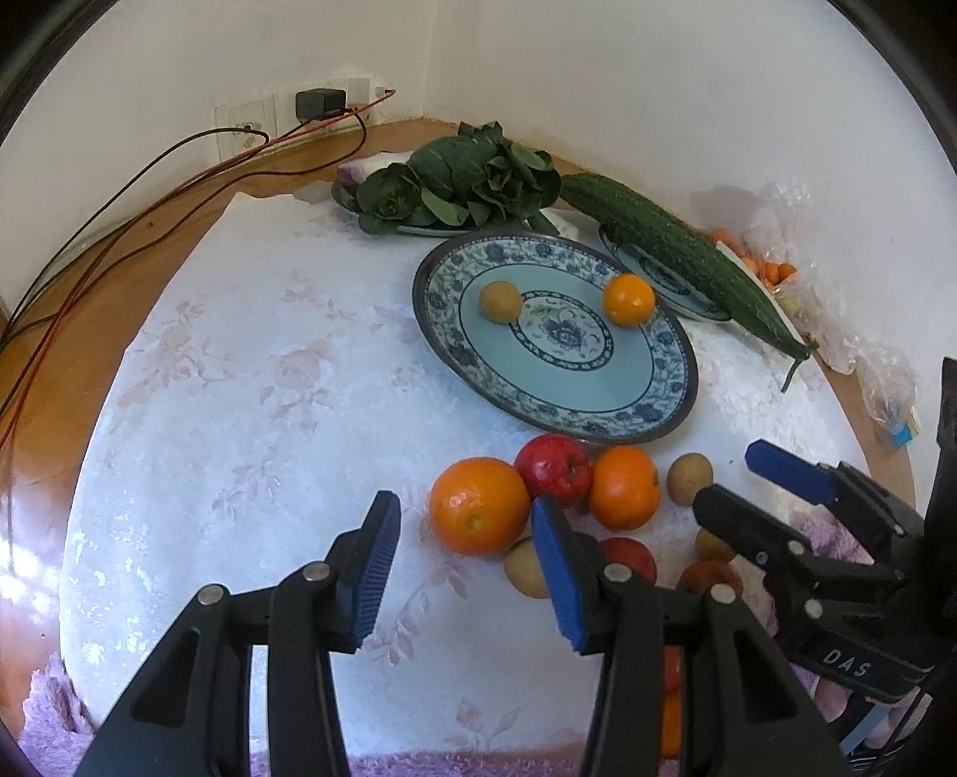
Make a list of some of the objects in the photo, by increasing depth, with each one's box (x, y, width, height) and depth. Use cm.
red apple: [601, 537, 56, 46], 11.2 cm
orange fruit: [429, 457, 102, 99], 11.3 cm
brown potato: [503, 538, 46, 61], 11.5 cm
orange fruit: [589, 446, 72, 85], 12.7 cm
red apple: [514, 434, 78, 73], 12.9 cm
brown potato: [666, 452, 48, 55], 14.4 cm
brown potato: [478, 280, 45, 44], 18.8 cm
blue patterned plate: [413, 231, 284, 214], 18.9 cm
orange fruit: [603, 274, 53, 52], 20.2 cm
green leafy vegetable: [355, 123, 206, 111], 22.3 cm
green cucumber: [561, 173, 256, 218], 25.8 cm
blue patterned plate: [599, 226, 133, 97], 26.7 cm

